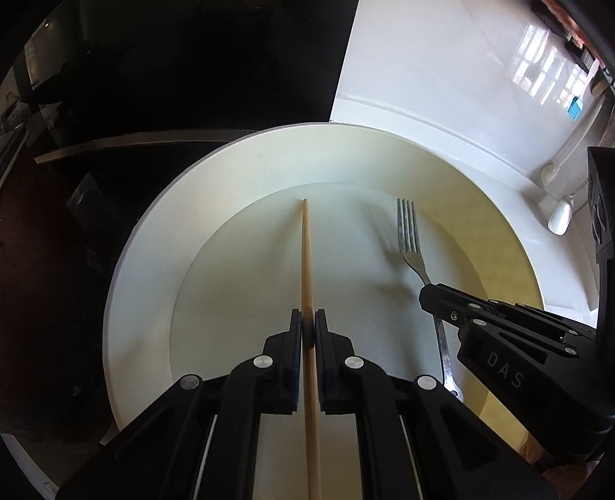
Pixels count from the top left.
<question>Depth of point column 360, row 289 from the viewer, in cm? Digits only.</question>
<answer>16.2</answer>
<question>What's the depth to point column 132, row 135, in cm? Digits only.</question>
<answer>23.3</answer>
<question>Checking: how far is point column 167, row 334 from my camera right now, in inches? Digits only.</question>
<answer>4.9</answer>
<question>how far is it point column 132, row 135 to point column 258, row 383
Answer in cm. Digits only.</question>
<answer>35.8</answer>
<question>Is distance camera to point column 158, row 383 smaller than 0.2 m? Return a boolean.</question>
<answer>True</answer>
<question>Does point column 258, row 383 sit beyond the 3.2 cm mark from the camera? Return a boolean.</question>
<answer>True</answer>
